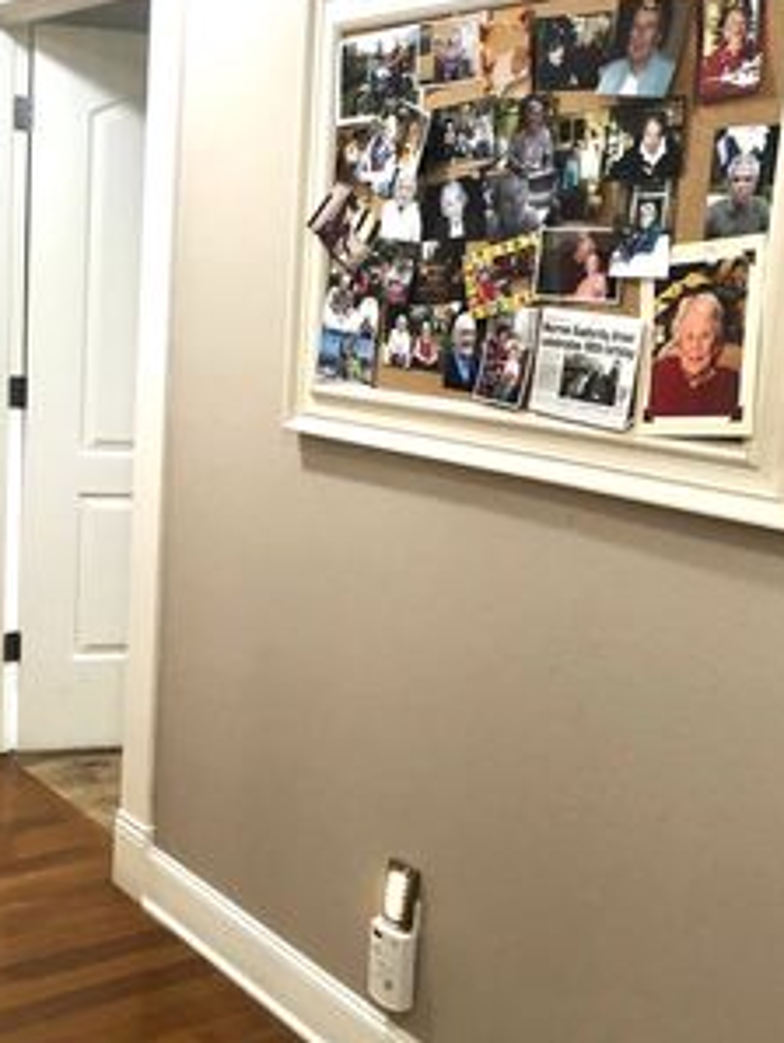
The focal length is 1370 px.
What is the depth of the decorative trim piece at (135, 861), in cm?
305.9
